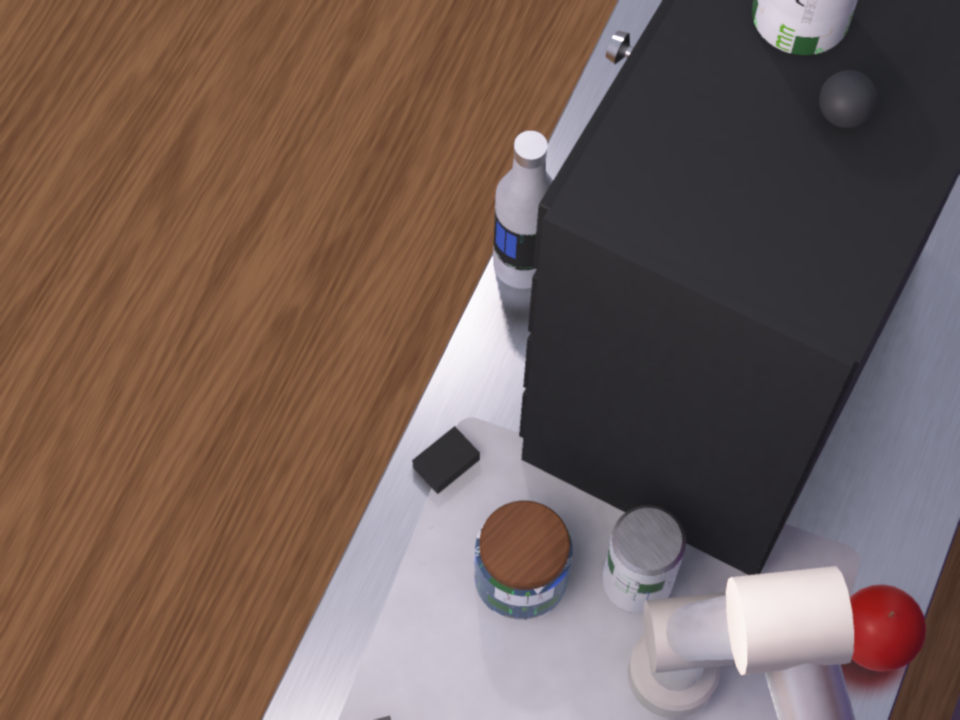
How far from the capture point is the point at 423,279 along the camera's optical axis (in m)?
2.83

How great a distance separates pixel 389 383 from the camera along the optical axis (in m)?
2.76

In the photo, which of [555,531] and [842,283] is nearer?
[842,283]

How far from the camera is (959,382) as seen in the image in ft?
6.22

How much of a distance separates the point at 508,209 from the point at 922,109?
468 mm

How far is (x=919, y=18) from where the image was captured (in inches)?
58.63

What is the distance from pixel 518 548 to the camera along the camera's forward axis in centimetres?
171.0

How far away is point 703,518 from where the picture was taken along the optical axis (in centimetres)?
174.6

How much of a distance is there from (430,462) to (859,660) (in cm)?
43.9

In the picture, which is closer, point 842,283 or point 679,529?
point 842,283

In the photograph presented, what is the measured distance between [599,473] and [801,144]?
45.3 cm

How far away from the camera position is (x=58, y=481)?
105.86 inches

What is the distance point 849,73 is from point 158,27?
1.79m

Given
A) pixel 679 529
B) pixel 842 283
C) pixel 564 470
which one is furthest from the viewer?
pixel 564 470

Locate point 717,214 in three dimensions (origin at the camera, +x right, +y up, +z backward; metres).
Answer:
(0.176, 0.108, -1.415)

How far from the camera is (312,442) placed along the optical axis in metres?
2.72

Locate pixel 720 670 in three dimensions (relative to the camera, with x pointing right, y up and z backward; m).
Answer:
(0.219, -0.282, -1.738)
